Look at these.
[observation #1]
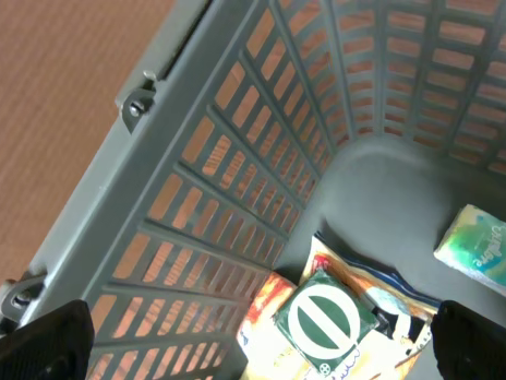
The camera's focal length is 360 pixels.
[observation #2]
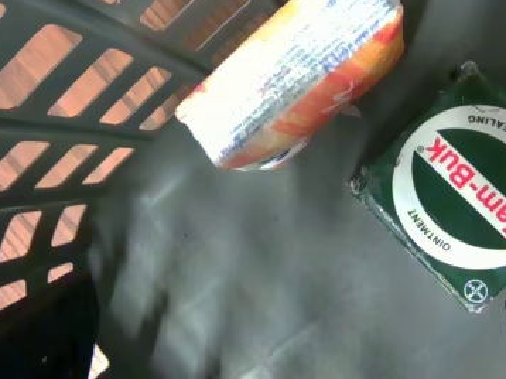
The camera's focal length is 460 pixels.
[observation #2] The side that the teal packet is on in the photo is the right.
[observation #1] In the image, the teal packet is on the right.
